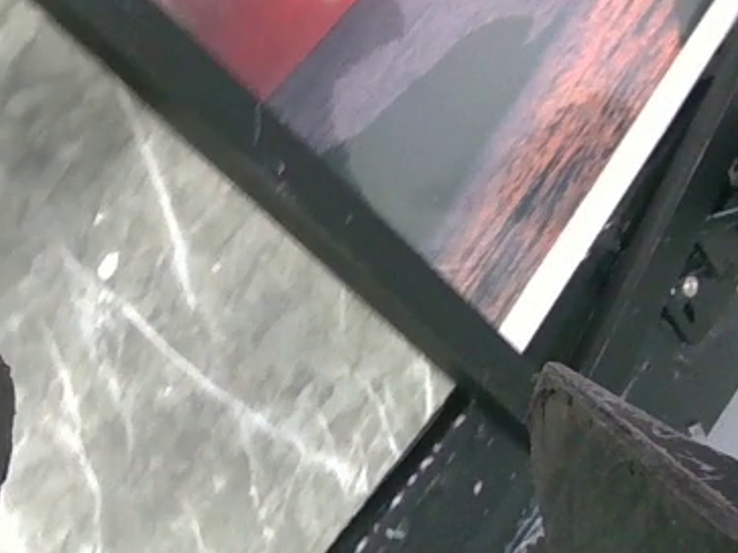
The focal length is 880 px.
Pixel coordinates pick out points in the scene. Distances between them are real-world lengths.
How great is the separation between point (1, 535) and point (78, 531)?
0.024 meters

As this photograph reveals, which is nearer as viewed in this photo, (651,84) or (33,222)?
(33,222)

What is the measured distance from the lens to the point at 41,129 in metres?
0.267

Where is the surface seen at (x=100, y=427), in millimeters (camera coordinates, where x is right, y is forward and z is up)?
(-87, 278, -49)

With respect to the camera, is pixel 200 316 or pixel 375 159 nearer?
pixel 200 316

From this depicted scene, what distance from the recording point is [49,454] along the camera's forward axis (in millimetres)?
269

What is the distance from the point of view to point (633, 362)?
0.411m

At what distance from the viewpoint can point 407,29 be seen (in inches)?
13.59

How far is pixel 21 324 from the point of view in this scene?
0.264 metres

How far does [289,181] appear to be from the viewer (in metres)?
0.293

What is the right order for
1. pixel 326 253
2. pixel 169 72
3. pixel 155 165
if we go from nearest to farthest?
1. pixel 169 72
2. pixel 155 165
3. pixel 326 253

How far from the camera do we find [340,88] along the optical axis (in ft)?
1.073

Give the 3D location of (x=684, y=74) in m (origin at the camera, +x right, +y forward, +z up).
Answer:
(0.153, 0.438, 0.099)

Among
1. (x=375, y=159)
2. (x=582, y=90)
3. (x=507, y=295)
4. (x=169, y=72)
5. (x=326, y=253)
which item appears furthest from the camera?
(x=582, y=90)

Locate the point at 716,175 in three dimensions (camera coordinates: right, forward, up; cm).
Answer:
(16.6, 43.2, 4.8)

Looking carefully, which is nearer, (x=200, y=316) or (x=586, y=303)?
(x=200, y=316)

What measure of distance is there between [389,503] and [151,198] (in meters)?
0.150

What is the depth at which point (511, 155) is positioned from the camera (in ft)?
1.234

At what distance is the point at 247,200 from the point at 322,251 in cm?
3.3

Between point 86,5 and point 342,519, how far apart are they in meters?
0.202

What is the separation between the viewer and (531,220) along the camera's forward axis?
0.382 meters

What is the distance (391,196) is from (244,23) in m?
0.086

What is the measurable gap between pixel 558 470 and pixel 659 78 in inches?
13.31
